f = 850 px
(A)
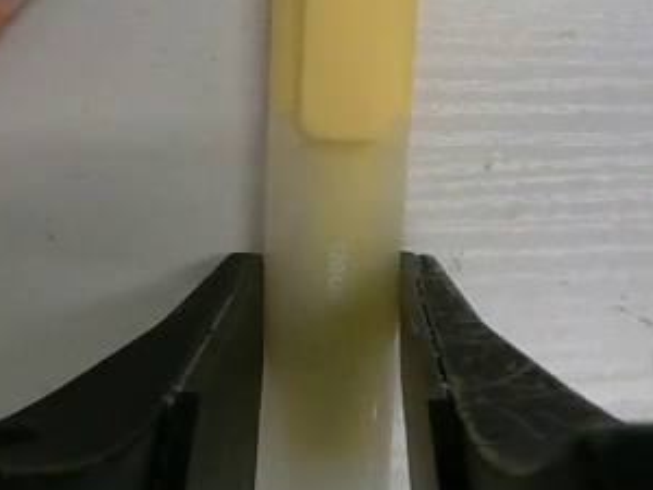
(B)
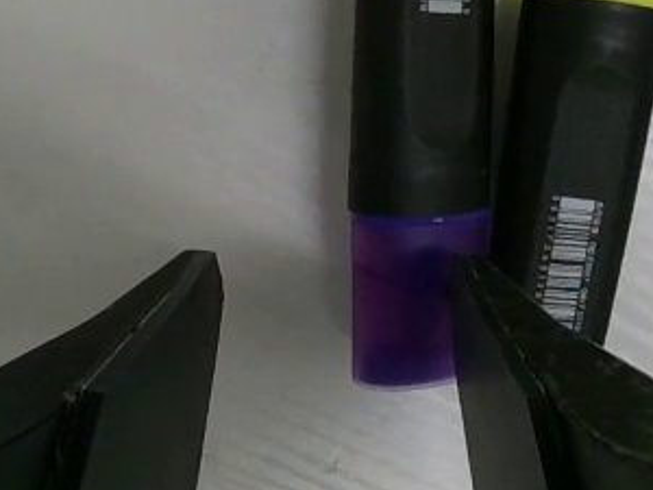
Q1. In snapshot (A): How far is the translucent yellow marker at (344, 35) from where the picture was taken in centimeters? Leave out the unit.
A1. 13.1

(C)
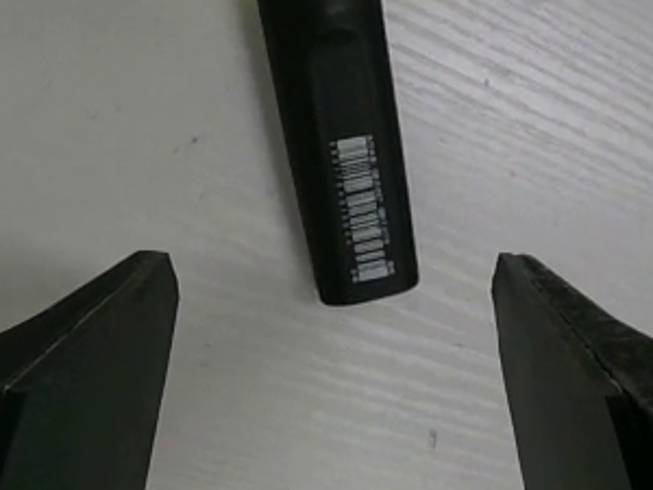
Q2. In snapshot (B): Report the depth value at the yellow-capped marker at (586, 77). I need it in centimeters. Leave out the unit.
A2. 14.8

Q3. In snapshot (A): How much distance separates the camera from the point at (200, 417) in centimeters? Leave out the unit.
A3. 8.8

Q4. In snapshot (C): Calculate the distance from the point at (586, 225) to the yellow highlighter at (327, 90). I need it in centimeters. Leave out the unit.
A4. 7.9

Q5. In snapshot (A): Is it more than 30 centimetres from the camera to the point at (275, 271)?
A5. No

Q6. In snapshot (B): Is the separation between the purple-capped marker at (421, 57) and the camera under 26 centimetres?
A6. Yes

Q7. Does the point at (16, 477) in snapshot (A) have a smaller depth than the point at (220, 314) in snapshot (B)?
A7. Yes

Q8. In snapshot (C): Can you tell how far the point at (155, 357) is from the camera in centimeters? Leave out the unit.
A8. 14.1

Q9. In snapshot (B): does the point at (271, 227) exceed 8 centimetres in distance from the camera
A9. Yes

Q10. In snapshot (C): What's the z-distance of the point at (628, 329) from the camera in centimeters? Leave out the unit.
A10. 10.3

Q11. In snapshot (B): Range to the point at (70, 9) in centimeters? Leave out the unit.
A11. 15.4

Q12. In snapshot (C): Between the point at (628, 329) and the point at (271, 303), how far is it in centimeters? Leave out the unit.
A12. 10.9

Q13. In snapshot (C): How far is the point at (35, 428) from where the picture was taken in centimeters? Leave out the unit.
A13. 9.1

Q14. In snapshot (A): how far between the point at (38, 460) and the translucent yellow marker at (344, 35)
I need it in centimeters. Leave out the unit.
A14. 8.5

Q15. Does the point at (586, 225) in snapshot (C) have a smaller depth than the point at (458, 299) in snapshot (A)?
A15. No

